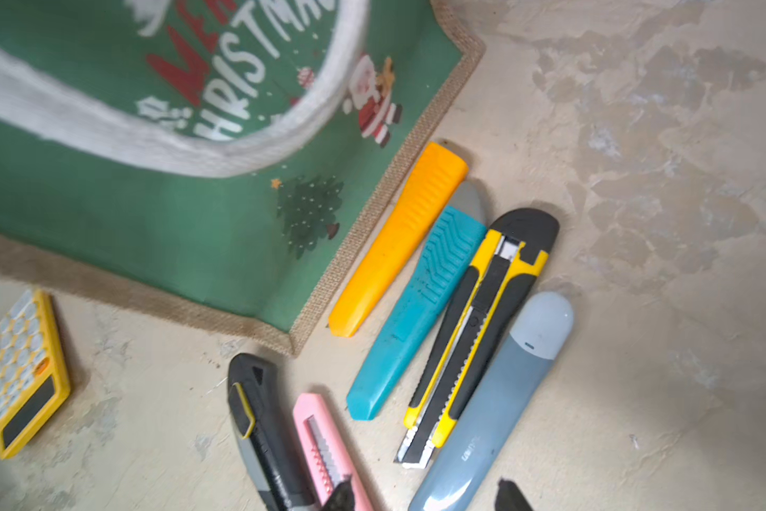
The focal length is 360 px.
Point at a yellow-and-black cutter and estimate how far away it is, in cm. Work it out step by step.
Position in the image: (510, 257)
Edge pixels: (397, 462), (537, 209)
Size in pixels = √((537 − 397)² + (462 − 209)²) = 289 px
Real size ≈ 16.8 cm
Distance = focal length × real size / size in pixels = 360 × 16.8 / 289 = 20.9 cm
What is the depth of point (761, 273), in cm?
18.5
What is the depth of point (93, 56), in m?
0.120
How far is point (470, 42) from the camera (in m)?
0.261
